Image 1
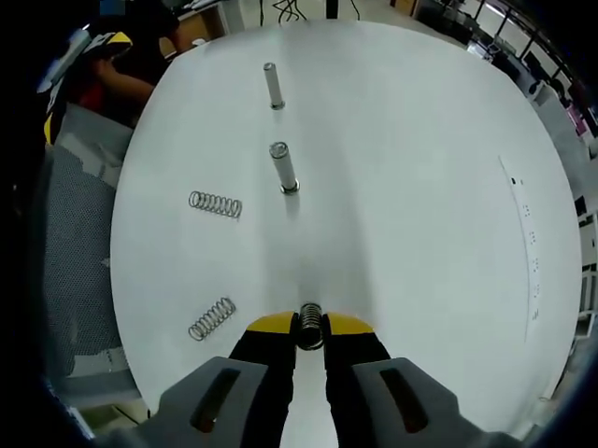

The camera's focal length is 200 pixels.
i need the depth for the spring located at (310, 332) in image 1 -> 98 mm
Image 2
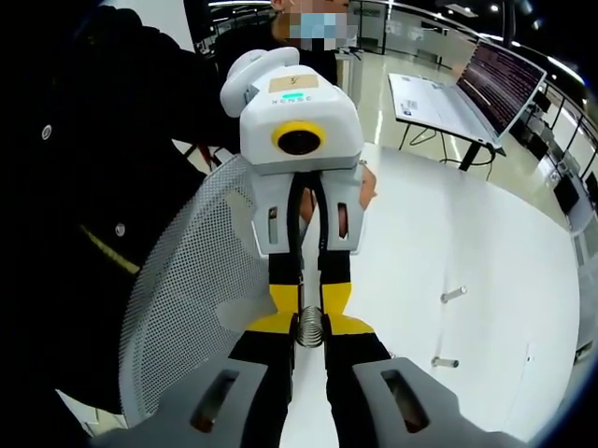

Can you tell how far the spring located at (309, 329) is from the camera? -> 107 mm
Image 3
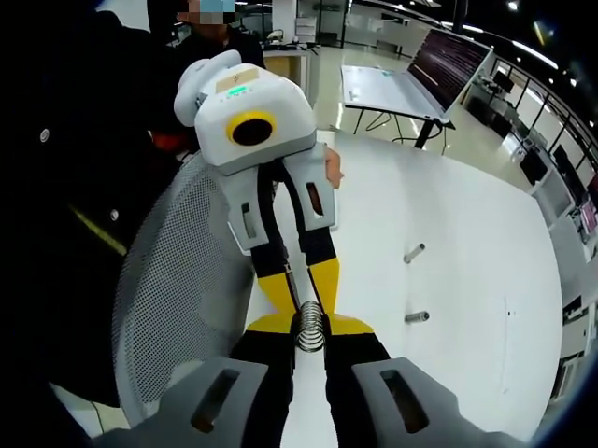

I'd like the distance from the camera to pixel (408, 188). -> 411 mm
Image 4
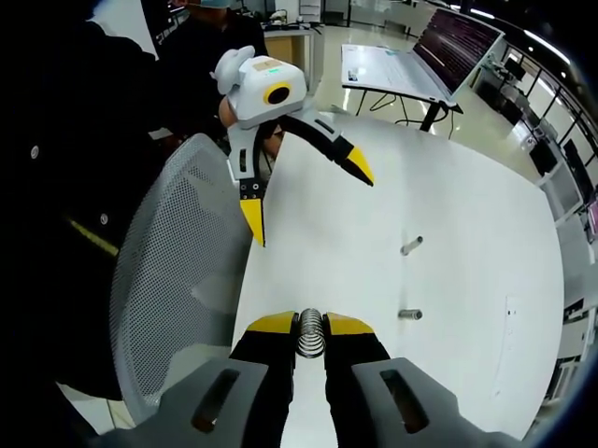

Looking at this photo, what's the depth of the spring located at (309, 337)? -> 92 mm
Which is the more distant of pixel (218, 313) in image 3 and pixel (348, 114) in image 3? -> pixel (348, 114) in image 3
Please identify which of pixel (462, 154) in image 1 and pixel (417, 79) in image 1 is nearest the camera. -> pixel (462, 154) in image 1
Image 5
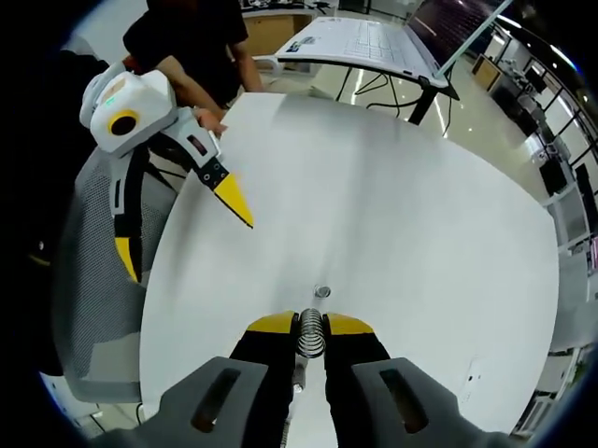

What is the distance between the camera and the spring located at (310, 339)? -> 92 mm
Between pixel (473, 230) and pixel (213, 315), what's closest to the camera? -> pixel (213, 315)
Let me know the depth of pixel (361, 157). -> 302 mm
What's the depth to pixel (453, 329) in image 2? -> 227 mm
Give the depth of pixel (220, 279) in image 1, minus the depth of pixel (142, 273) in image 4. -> -30 mm
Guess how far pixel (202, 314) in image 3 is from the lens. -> 250 mm
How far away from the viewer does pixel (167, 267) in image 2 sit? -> 175 mm
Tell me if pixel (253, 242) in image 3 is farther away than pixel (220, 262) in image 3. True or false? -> false
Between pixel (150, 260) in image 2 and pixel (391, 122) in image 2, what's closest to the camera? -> pixel (150, 260) in image 2
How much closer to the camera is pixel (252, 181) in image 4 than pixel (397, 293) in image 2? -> 86 mm
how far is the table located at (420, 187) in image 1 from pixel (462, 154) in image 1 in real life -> 94 mm
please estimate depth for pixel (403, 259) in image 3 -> 324 mm
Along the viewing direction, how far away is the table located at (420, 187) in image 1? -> 165 mm
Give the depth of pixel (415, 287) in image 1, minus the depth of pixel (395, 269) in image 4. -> -154 mm
